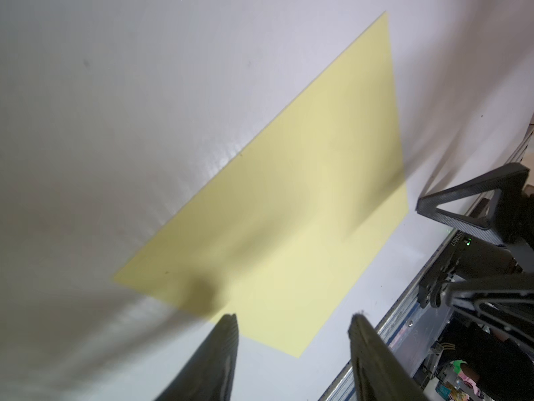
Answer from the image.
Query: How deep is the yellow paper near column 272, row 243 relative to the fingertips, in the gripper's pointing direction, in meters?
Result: Only counting the approach direction, the yellow paper near column 272, row 243 is forward of the fingertip plane by 0.026 meters.
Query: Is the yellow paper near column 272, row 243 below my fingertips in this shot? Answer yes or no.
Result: No.
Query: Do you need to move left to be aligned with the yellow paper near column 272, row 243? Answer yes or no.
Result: Yes.
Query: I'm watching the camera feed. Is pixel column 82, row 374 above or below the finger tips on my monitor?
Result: Pixel column 82, row 374 appears below the finger tips in the frame.
